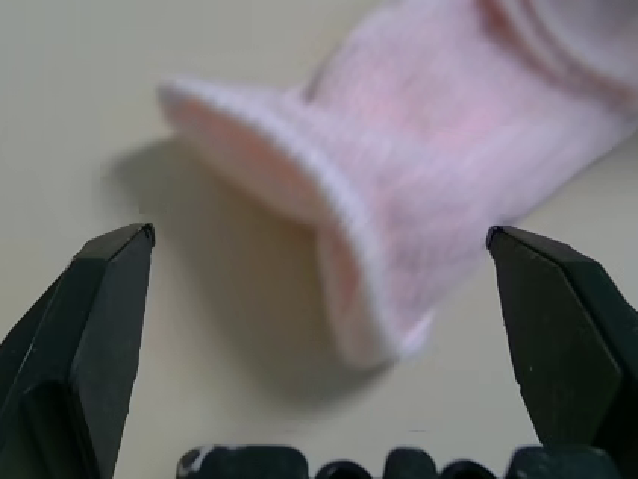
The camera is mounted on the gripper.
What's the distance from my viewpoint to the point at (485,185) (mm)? Roughly 209 mm from the viewpoint.
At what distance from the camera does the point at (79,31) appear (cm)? That's 25.1 cm.
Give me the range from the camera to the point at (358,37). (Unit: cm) It's about 24.8 cm away.
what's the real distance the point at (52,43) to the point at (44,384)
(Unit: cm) ~21.5 cm
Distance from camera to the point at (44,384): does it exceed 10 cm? No.
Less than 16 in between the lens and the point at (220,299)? Yes.
